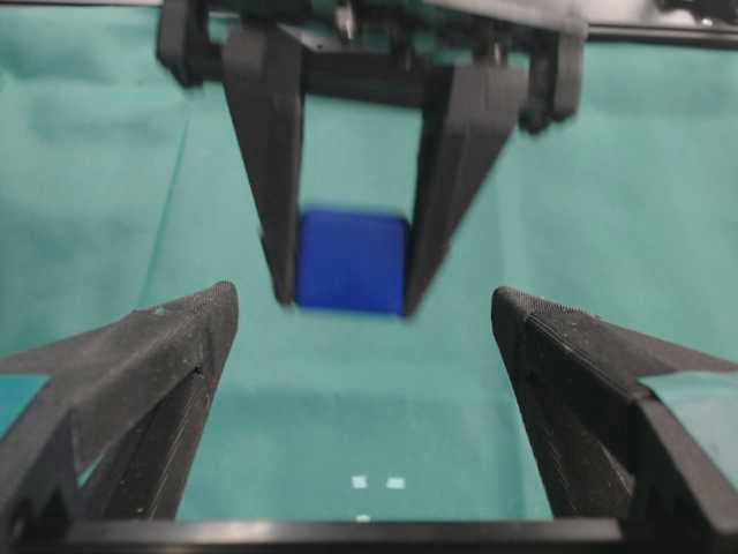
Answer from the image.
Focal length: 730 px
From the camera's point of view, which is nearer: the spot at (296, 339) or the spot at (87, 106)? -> The spot at (296, 339)
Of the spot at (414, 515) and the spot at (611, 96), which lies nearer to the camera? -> The spot at (414, 515)
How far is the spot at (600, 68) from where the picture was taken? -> 24.7 inches
